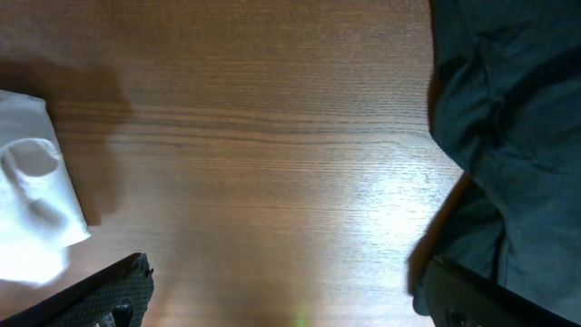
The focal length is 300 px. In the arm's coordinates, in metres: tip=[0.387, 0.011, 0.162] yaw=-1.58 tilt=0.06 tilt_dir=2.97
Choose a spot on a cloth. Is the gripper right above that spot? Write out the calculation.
Cloth: at (43, 226)
Where the gripper would land: (291, 108)
Offset right in the picture: about -0.242 m
Offset up in the picture: about -0.114 m
Picture right, in the arm's axes = (cos(yaw), sin(yaw)) = (cos(-1.58), sin(-1.58)) = (-0.009, -1.000)
Picture up, in the arm's axes = (-sin(yaw), cos(yaw)) = (1.000, -0.009)
Move = offset right * picture right + offset up * picture up = -0.242 * (-0.009, -1.000) + (-0.114) * (1.000, -0.009) = (-0.112, 0.243) m
Goal = tip + move = (0.387, 0.011) + (-0.112, 0.243) = (0.275, 0.254) m
Distance to move = sqrt((-0.112)^2 + 0.243^2) = 0.268 m
Lined up (within 0.02 m)? 0.268 >= 0.02, so no
